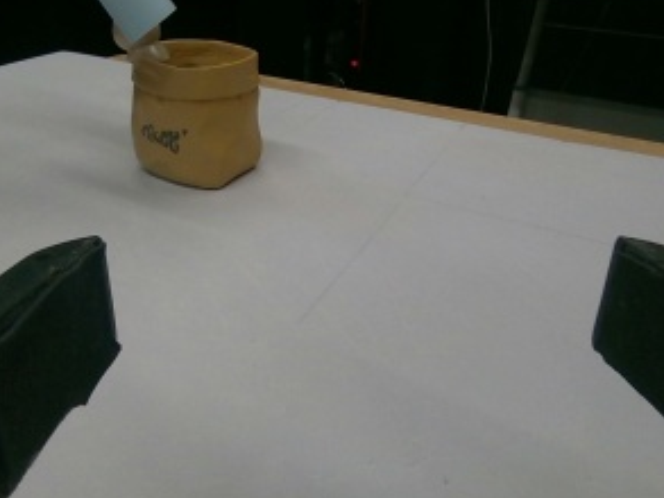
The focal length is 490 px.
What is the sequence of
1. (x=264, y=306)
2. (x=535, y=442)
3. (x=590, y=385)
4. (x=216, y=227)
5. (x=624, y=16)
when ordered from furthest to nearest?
(x=624, y=16)
(x=216, y=227)
(x=264, y=306)
(x=590, y=385)
(x=535, y=442)

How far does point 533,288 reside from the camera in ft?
0.776

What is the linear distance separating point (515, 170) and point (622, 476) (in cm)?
22.7

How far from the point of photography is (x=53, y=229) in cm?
26.5

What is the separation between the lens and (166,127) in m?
0.289

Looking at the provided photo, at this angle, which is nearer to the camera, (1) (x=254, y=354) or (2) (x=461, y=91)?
(1) (x=254, y=354)

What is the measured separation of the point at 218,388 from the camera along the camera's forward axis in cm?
18.1

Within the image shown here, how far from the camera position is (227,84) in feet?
0.921

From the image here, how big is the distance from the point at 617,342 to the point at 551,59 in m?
1.685

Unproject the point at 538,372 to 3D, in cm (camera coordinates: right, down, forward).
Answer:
(7.9, 4.8, 19.4)

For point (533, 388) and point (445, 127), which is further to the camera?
point (445, 127)

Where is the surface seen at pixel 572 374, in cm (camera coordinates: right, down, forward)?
(9.2, 4.8, 19.3)

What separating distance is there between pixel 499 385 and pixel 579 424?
0.028 m

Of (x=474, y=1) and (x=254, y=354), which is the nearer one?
(x=254, y=354)

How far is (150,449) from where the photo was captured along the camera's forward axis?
159 millimetres

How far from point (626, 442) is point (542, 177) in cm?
20.7

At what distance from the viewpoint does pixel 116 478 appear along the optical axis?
0.495 feet

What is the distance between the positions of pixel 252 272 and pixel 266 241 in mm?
29

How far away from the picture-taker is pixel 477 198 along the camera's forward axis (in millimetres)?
312

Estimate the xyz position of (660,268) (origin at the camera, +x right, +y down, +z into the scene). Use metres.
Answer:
(0.051, 0.003, 0.079)

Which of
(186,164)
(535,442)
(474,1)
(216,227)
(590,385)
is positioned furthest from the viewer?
(474,1)

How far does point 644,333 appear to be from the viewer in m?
0.082

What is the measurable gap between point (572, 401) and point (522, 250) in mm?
98
